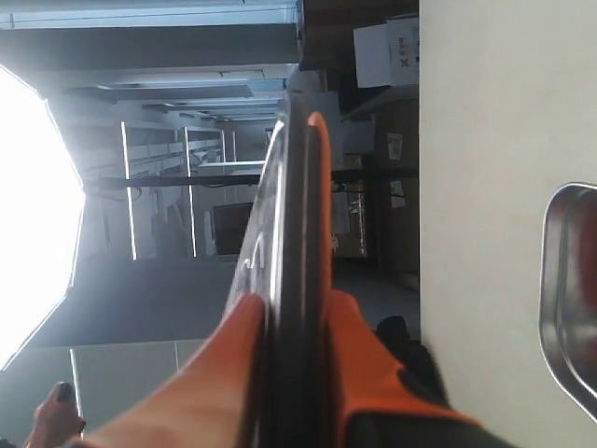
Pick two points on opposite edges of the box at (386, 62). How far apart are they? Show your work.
True size ≈ 19.4 cm
Endpoints: (385, 23), (388, 85)
Size in pixels = sqrt((388 - 385)^2 + (85 - 23)^2) = 62 px
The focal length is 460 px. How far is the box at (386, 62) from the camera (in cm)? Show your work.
Depth = focal length * true size / size in pixels = 460 * 19.4 / 62 = 143.9 cm
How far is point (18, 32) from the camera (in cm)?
231.7
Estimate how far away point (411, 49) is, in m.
1.489
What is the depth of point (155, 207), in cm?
384.1
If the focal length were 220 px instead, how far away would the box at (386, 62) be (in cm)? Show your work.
Depth = focal length * true size / size in pixels = 220 * 19.4 / 62 = 68.8 cm
